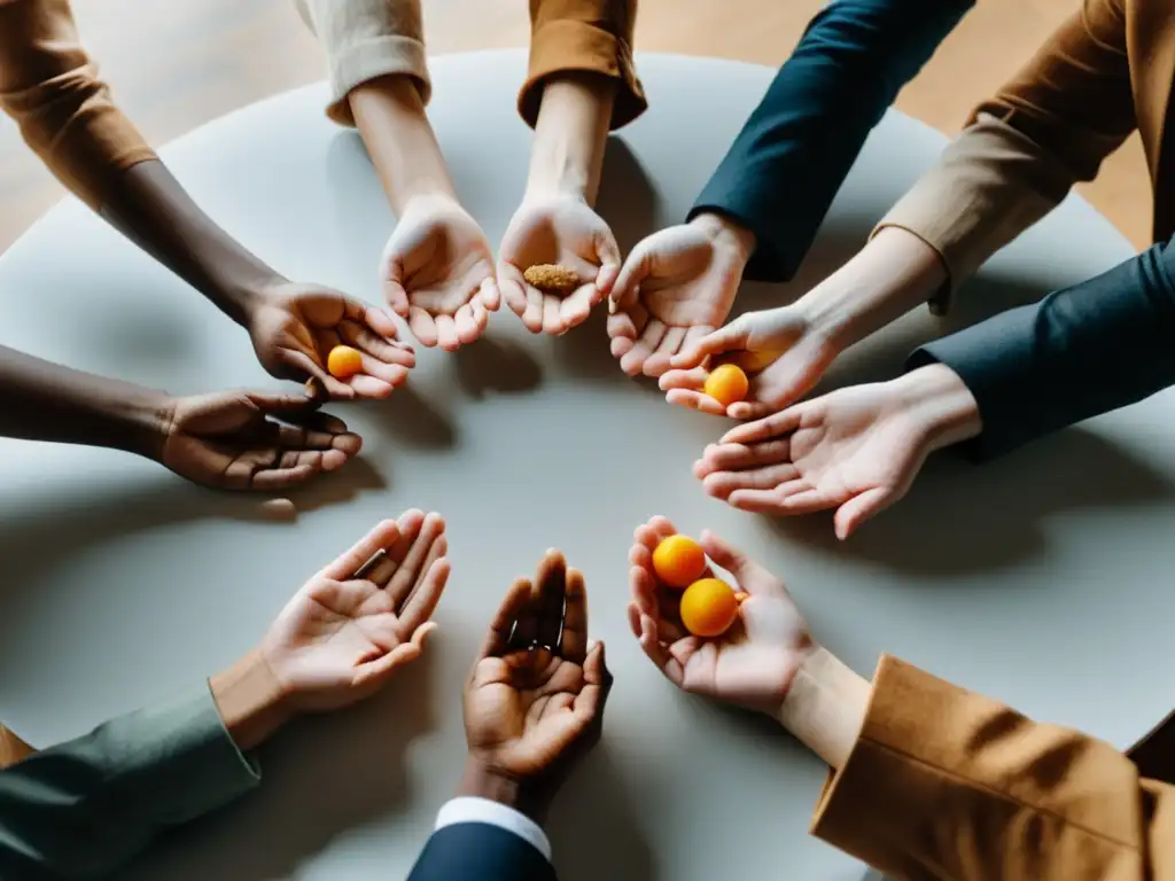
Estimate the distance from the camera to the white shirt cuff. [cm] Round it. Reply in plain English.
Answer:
The white shirt cuff sits 103cm from the camera.
